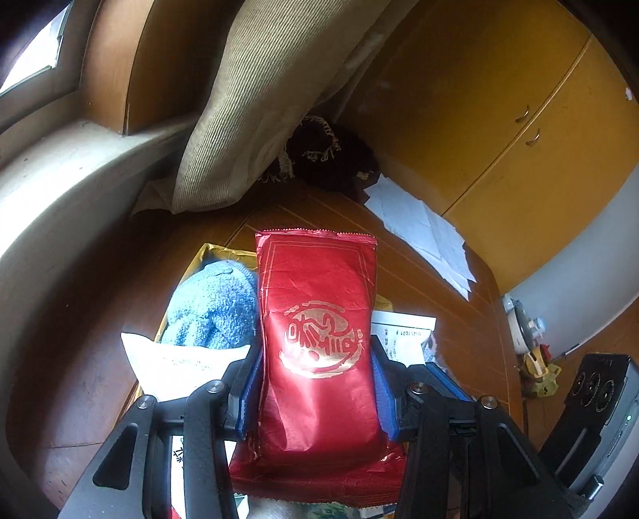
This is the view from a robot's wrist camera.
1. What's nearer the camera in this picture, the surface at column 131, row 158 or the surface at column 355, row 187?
The surface at column 131, row 158 is the nearer one.
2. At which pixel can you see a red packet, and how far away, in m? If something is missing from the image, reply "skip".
column 318, row 319, 0.109 meters
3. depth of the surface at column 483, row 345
The surface at column 483, row 345 sits about 0.385 meters away.
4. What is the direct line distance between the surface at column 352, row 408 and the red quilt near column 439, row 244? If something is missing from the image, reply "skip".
skip
